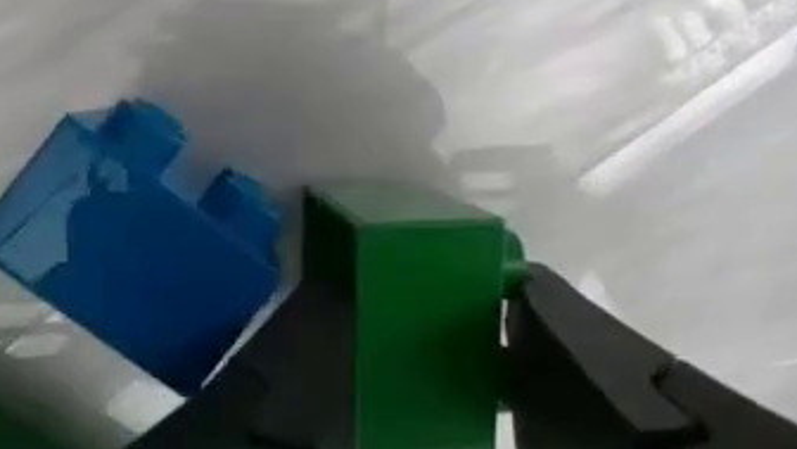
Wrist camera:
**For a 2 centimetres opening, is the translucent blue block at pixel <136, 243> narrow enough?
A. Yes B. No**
B

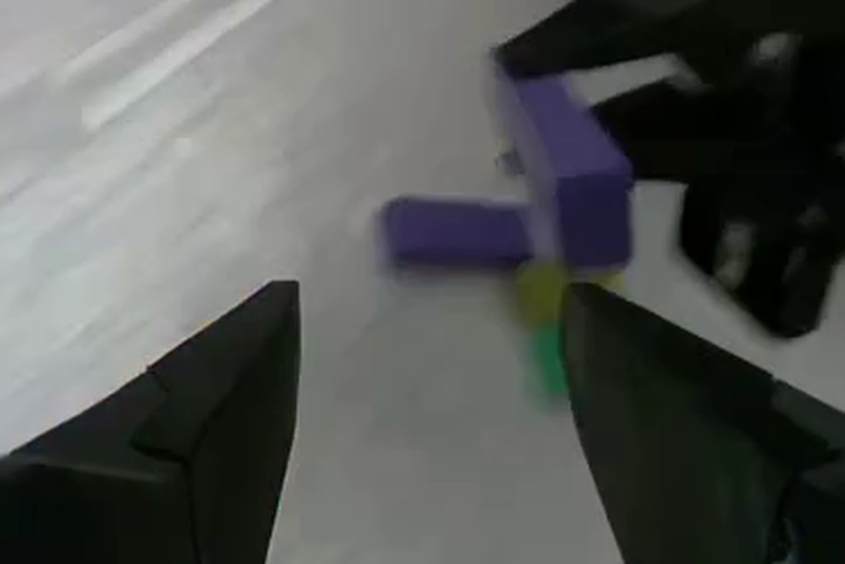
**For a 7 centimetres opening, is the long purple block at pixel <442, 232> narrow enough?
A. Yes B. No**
A

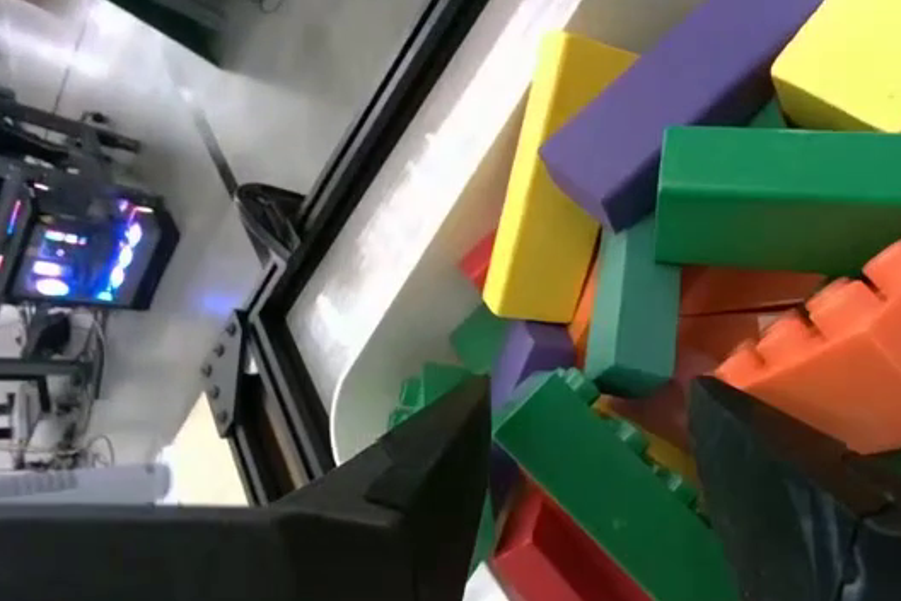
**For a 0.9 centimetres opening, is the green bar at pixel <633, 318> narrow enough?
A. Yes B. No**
B

